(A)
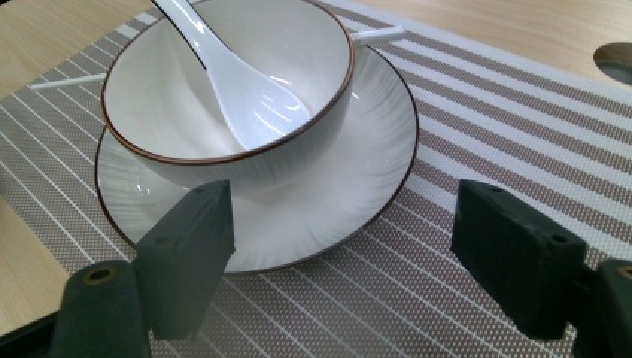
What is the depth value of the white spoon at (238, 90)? 0.178 metres.
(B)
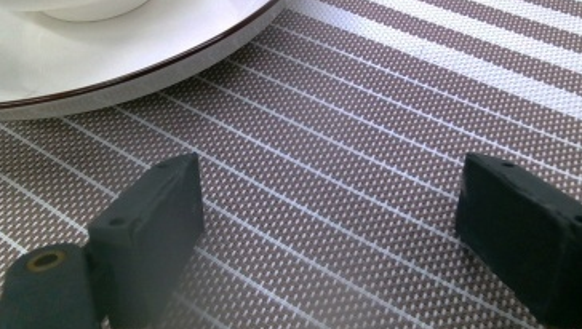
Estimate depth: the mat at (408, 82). 0.128 metres.
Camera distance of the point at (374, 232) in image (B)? 0.102 metres.
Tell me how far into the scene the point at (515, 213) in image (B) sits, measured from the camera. 0.069 metres.
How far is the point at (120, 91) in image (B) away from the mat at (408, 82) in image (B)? 0.097 metres.
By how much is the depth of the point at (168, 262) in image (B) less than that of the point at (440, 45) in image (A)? 0.184 metres.
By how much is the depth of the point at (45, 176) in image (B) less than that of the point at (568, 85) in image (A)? 0.109 metres.
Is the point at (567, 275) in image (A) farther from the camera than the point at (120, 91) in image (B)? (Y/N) N.
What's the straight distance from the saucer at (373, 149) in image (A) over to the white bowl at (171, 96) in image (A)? 0.120 metres.
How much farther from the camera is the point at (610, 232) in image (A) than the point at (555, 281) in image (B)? 0.105 metres.
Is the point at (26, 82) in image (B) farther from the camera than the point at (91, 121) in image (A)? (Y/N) N.
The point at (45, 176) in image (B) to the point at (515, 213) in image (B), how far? 0.132 metres.
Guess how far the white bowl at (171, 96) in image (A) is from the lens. 0.183 metres.
